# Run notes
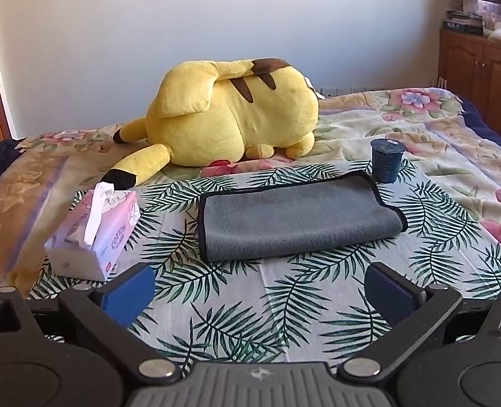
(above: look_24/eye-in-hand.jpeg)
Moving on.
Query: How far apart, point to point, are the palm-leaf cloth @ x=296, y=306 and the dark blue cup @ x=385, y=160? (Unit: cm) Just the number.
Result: 33.9
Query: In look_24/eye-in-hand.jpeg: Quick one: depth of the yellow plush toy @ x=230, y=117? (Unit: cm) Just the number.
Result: 72.2
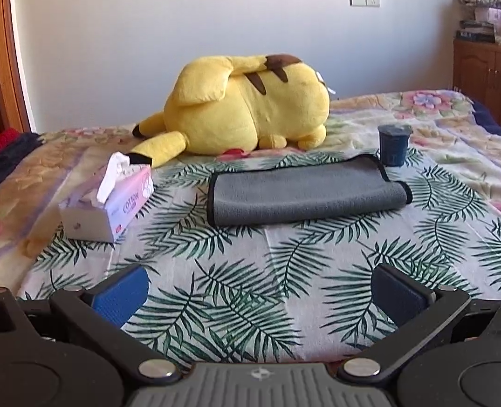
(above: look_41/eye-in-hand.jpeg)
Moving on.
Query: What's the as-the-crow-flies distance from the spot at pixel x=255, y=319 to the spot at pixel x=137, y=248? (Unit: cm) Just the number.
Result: 20.6
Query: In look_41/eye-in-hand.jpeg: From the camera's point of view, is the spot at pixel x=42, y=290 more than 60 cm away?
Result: no
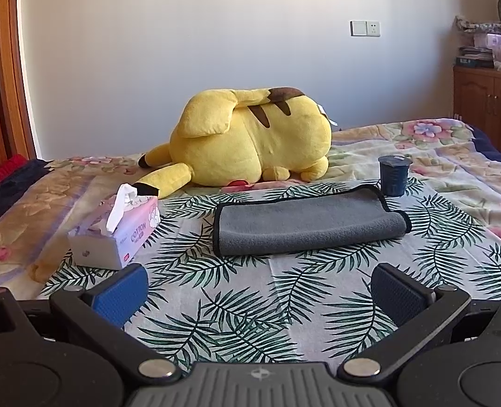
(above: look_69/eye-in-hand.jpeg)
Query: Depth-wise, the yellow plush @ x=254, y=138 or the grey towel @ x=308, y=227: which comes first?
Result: grey towel
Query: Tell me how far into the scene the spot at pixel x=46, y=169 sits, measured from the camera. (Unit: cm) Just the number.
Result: 89.0
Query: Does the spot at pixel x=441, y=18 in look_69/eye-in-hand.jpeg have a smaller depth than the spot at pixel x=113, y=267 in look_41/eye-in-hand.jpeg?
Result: no
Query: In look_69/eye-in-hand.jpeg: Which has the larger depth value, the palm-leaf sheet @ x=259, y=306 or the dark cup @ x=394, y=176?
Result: dark cup
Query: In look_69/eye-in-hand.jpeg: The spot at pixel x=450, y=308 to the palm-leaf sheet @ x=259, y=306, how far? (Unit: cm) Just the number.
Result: 32.6
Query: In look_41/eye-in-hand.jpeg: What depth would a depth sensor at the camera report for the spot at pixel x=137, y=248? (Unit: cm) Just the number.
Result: 44.4
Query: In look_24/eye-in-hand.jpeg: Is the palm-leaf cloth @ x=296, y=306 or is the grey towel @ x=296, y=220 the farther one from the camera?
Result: grey towel
